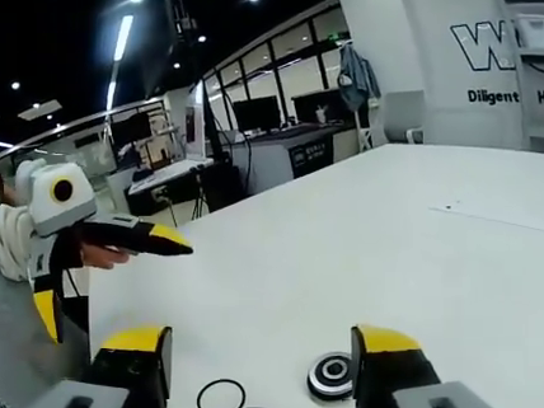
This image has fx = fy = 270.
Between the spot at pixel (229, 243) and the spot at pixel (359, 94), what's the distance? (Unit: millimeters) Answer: 2284 millimeters
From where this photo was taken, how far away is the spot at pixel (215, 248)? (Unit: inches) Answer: 18.6 inches
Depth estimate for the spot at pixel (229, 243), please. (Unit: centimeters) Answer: 48.3 centimeters
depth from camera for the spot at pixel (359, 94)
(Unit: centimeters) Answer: 227.8 centimeters
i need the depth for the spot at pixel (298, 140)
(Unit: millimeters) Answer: 2263 millimeters
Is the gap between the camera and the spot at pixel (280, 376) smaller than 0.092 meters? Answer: no
